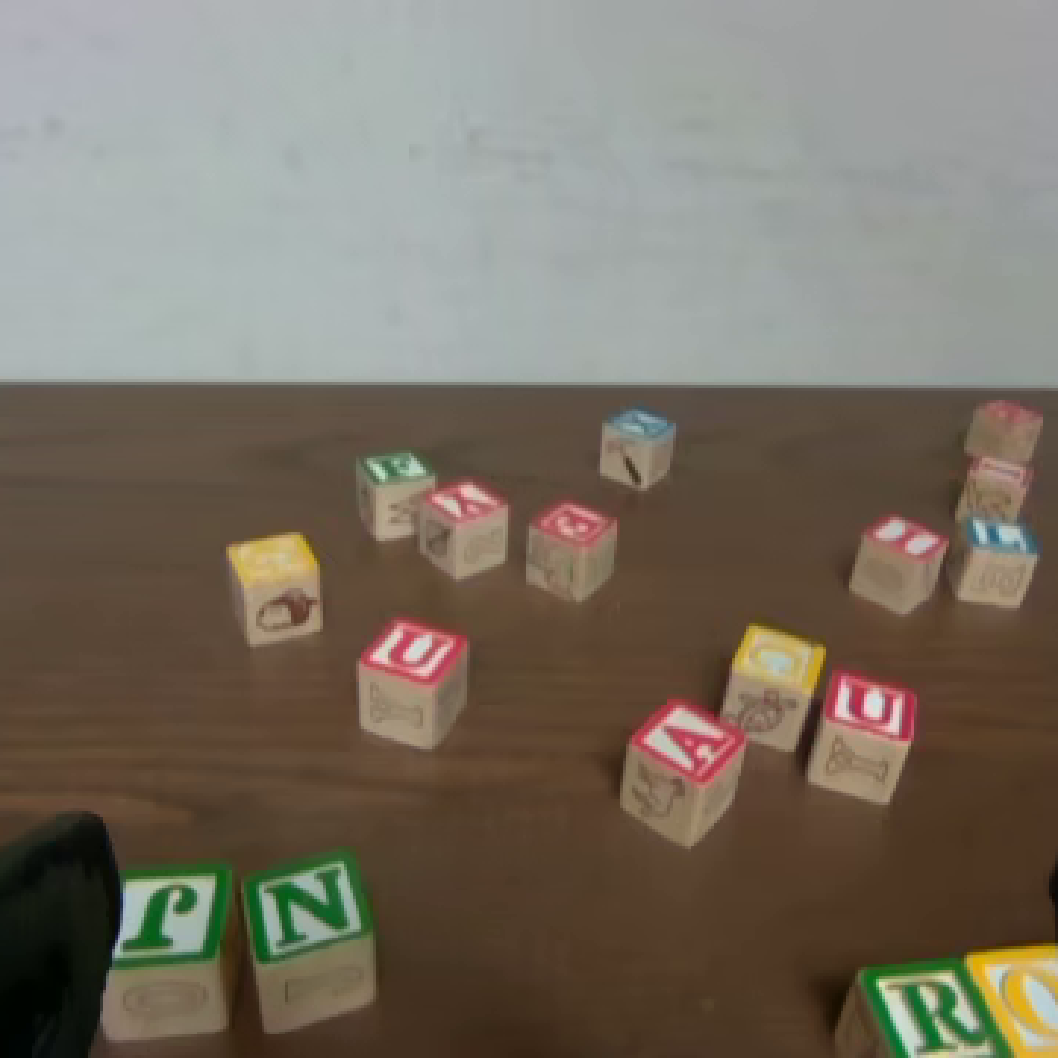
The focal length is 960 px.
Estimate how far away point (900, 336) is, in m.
0.66
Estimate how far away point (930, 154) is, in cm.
59.7
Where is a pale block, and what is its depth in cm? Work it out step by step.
Pixel: (412, 665)
Edges: (395, 738), (430, 626)
Size in pixels = sqrt((430 - 395)^2 + (738 - 626)^2) = 117 px
Physical size ≈ 4.1 cm
Distance from the camera = focal length * physical size / size in pixels = 960 * 4.1 / 117 = 33.6 cm
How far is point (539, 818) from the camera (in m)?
0.32
